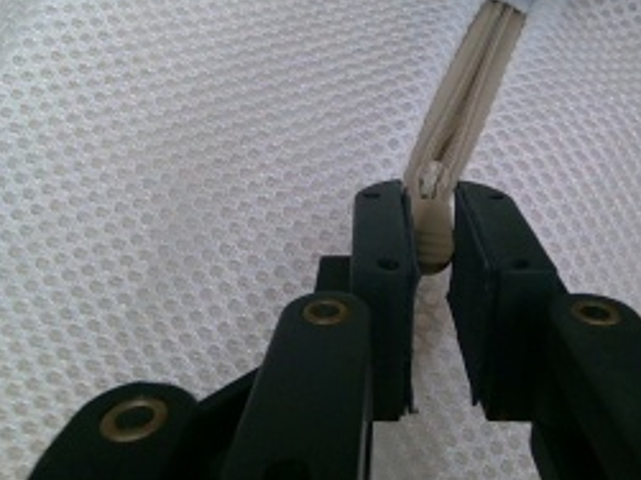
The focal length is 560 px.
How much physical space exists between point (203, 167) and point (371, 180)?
0.040m

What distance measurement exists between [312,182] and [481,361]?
70 millimetres

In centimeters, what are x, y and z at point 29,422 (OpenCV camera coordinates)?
(-5.9, 3.8, 12.3)

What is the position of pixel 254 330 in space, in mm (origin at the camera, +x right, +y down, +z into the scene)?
(-14, 20, 127)

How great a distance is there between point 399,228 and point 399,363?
0.072 ft

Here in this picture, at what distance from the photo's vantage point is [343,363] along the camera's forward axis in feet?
0.208

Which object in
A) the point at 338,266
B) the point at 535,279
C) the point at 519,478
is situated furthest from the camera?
the point at 519,478

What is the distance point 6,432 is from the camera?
122 millimetres

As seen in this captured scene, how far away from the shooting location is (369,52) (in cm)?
14.6

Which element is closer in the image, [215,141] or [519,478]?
[519,478]

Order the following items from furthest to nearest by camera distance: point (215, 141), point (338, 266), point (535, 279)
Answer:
1. point (215, 141)
2. point (338, 266)
3. point (535, 279)

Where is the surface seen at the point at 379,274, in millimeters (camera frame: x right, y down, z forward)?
(8, 5, 77)

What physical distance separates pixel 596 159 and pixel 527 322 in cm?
8.4

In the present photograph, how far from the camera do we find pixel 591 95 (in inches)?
5.63

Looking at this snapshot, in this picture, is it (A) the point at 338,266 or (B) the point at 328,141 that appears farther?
(B) the point at 328,141

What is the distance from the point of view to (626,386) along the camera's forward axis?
0.180 ft

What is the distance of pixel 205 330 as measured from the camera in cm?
12.8

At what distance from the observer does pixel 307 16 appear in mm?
149

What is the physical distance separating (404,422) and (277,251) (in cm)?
4.8

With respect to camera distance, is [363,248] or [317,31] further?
[317,31]

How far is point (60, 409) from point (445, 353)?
83 millimetres

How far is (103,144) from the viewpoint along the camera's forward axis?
0.449 ft

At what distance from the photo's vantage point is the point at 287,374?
0.203ft
